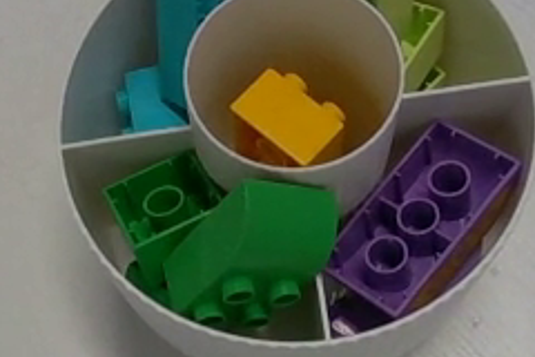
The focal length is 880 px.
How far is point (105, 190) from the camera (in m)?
0.279
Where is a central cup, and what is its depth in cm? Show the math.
Location: (288, 114)
Edges: (186, 66), (398, 110)
Apparent span = sqrt((398 - 186)^2 + (110 - 66)^2) = 217 px
True span: about 6.3 cm
Depth = focal length * true span / apparent span = 880 * 6.3 / 217 = 25.5 cm
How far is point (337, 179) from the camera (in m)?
0.244
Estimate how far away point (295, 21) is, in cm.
26.4
